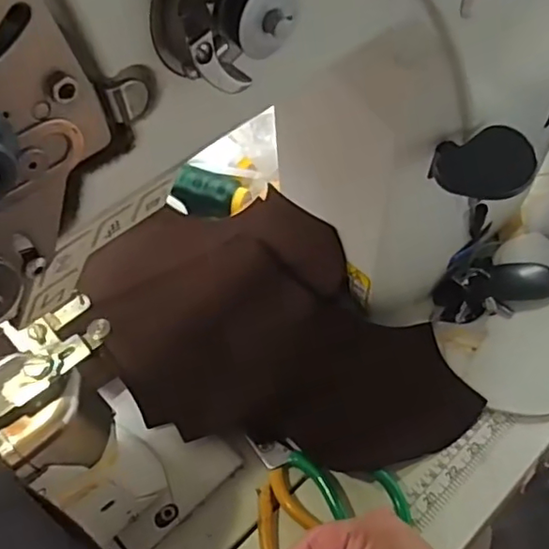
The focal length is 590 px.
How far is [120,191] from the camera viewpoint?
0.193 metres

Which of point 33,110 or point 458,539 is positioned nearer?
point 33,110

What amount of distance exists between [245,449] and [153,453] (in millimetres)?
67

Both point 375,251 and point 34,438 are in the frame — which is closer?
point 34,438

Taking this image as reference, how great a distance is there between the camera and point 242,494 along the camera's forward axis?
1.412ft

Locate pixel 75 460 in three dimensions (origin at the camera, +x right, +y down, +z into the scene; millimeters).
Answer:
(-103, 98, 314)

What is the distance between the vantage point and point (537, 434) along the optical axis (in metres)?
0.428

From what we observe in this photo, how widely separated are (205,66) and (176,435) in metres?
0.334

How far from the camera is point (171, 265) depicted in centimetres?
55.2

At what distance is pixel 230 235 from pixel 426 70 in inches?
10.57

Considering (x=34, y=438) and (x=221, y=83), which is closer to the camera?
(x=221, y=83)

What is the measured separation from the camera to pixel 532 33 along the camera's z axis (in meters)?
0.391

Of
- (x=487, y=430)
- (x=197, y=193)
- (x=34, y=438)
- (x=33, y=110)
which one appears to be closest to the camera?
(x=33, y=110)

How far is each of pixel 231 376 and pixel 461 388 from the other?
182mm

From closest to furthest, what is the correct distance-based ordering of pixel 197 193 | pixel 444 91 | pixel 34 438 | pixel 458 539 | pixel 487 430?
pixel 34 438 < pixel 444 91 < pixel 458 539 < pixel 487 430 < pixel 197 193

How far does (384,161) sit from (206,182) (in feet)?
0.911

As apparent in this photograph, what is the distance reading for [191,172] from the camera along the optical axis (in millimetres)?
602

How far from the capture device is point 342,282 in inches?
18.96

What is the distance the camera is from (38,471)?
0.963ft

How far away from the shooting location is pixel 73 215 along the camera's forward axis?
18.6 centimetres

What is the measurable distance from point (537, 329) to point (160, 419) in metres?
0.306

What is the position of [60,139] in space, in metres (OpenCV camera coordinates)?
(-0.057, -0.036, 0.165)

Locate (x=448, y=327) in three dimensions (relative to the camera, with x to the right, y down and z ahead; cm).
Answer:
(14.7, 4.5, 48.6)
